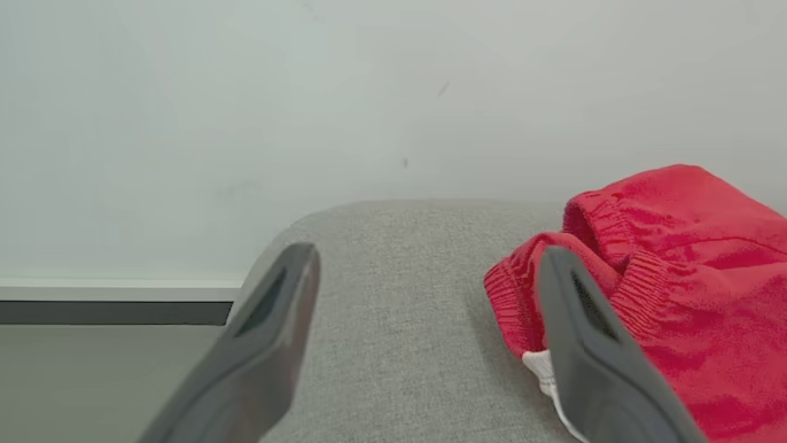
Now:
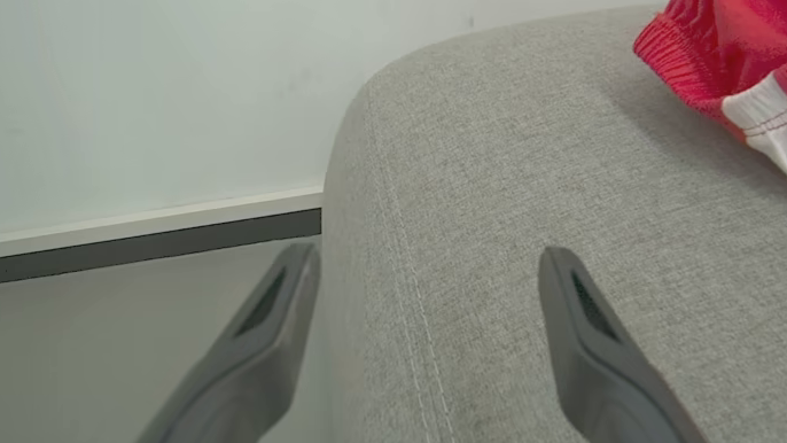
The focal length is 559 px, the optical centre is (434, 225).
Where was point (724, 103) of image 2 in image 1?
[524, 356]
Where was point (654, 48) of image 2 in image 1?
[495, 287]
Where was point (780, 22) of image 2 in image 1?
hidden
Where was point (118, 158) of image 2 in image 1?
[53, 227]
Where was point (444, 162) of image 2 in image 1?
[322, 340]
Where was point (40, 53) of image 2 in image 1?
[0, 123]
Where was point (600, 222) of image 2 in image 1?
[422, 429]
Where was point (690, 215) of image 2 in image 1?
[489, 437]
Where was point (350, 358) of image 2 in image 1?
out of view
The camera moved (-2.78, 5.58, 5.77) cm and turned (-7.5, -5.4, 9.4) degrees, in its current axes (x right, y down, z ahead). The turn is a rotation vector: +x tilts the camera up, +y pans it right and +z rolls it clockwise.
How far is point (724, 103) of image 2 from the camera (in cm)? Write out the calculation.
In image 1: (524, 356)
Lens distortion: small
Without the rotation = (524, 356) rotated by (7.5, 5.4, -9.4) degrees = (591, 262)
Parallax in y = 262 - 103 = 159 px
Pixels from centre = 262 - 225 = 37 px
Depth = (focal length × move down - pixels from centre × move ahead) / parallax = (559 × 5.58 - 37 × 5.77) / 159 = (3119.22 - 213.49) / 159 = 2905.73 / 159 = 18.3 cm
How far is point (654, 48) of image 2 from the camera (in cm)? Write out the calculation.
In image 1: (495, 287)
Lens distortion: small
Without the rotation = (495, 287) rotated by (7.5, 5.4, -9.4) degrees = (552, 199)
Parallax in y = 199 - 48 = 151 px
Pixels from centre = 199 - 225 = -26 px
Depth = (focal length × move down - pixels from centre × move ahead) / parallax = (559 × 5.58 - (-26) × 5.77) / 151 = (3119.22 - (-150.02)) / 151 = 3269.24 / 151 = 21.7 cm
